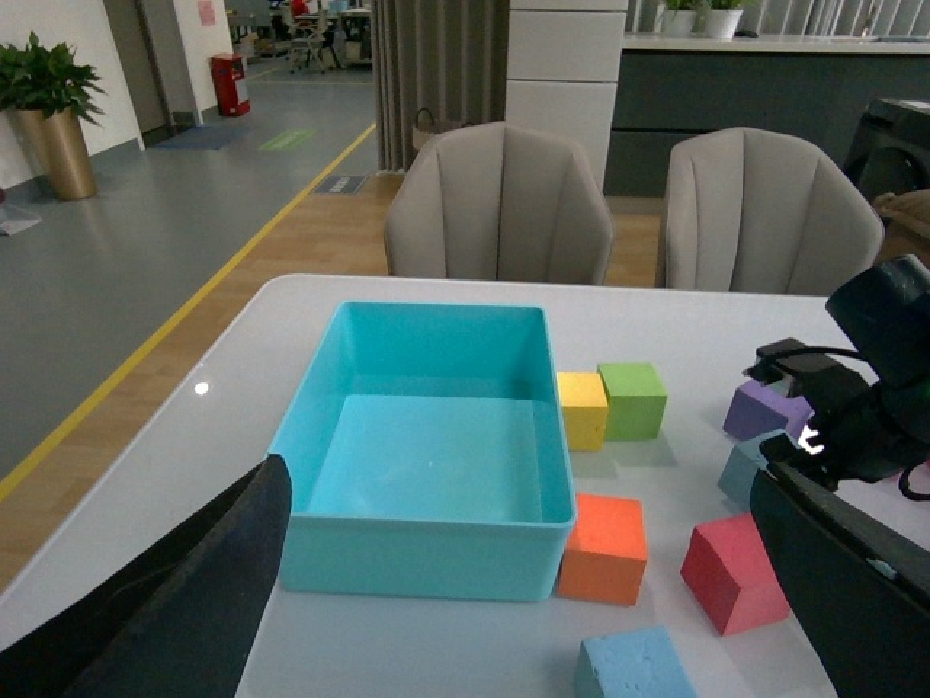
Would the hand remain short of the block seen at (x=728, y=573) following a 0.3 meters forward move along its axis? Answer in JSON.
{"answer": false}
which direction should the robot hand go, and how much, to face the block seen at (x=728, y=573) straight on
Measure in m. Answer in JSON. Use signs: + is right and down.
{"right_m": 0.18, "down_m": 0.27}
